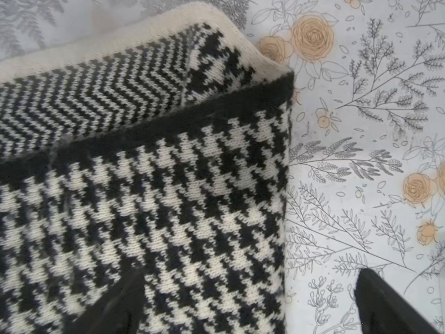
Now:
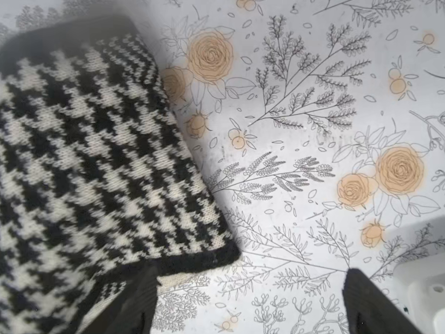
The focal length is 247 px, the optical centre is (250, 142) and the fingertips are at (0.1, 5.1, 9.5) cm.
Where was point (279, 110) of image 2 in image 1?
[364, 101]
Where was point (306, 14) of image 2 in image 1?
[400, 25]
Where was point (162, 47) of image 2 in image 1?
[270, 16]
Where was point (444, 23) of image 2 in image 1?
out of view
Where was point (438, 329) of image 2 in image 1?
out of view
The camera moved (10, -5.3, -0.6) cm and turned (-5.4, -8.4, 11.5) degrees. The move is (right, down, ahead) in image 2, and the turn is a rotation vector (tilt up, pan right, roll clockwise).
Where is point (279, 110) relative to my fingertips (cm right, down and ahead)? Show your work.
In image 1: (364, 101)
Lens distortion: small
With the camera's turn undone = (364, 101) rotated by (5.4, 8.4, -11.5) degrees = (401, 44)
Parallax in x = 401 − 279 = 122 px
Pixels from centre = 401 − 250 = 151 px
Depth = (focal length × move right − pixels from centre × move ahead) / parallax = (247 × 10 − 151 × (-0.6)) / 122 = (2470 − (-90.6)) / 122 = 2560.6 / 122 = 21.0 cm
Right of the camera ≈ 2.5 cm
Down from the camera ≈ -2.5 cm
From the fingertips = (right, down, depth) − fingertips = (2.5, -2.5, 21.0) − (0.1, 5.1, 9.5) = (2.4, -7.6, 11.5) cm
Between the fingers? no
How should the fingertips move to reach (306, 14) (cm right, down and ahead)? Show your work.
In image 1: (400, 25)
Lens distortion: small
With the camera's turn undone = (400, 25) rotated by (5.4, 8.4, -11.5) degrees = (431, -56)
Parallax in x = 431 − 306 = 125 px
Pixels from centre = 431 − 250 = 181 px
Depth = (focal length × move right − pixels from centre × move ahead) / parallax = (247 × 10 − 181 × (-0.6)) / 125 = (2470 − (-108.6)) / 125 = 2578.6 / 125 = 20.6 cm
Right of the camera ≈ 4.7 cm
Down from the camera ≈ -9.9 cm
From the fingertips = (right, down, depth) − fingertips = (4.7, -9.9, 20.6) − (0.1, 5.1, 9.5) = (4.6, -15.0, 11.1) cm
Between the fingers? no
